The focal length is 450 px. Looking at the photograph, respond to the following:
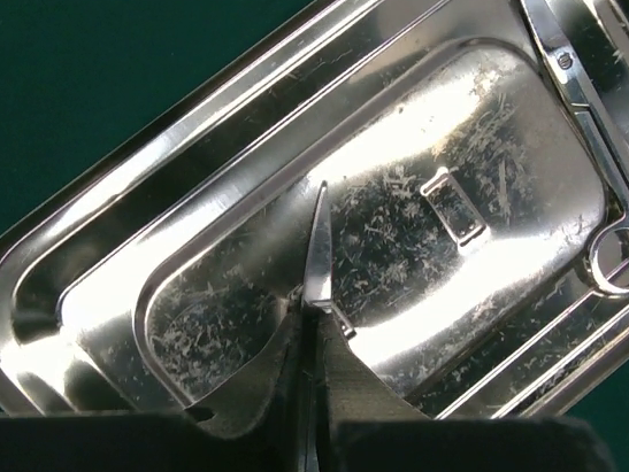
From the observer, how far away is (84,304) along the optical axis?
5.85 inches

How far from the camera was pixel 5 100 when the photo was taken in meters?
0.15

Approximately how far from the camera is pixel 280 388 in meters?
0.08

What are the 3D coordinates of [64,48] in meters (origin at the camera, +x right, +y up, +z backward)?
(-0.079, 0.060, -0.147)

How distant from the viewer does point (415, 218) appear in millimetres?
155

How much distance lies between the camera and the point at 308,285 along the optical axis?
0.15 meters

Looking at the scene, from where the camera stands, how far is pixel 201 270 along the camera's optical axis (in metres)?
0.15

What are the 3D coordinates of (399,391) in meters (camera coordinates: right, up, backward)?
(0.030, -0.055, -0.157)

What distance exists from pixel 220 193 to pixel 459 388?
109 millimetres

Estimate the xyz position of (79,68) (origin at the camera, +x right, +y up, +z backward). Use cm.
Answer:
(-7.5, 5.4, -14.8)

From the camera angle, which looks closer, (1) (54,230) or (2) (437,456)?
(2) (437,456)

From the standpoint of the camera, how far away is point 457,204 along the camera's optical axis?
0.15 meters

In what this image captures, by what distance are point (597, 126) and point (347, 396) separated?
14.3cm

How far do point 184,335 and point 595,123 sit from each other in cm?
16.4

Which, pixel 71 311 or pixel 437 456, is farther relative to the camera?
pixel 71 311

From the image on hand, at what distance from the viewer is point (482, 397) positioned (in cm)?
15.9

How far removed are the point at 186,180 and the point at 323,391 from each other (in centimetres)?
9.3

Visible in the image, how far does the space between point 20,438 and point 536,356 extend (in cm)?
16.7

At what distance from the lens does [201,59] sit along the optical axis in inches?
5.90

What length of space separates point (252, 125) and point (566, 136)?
11.2 cm
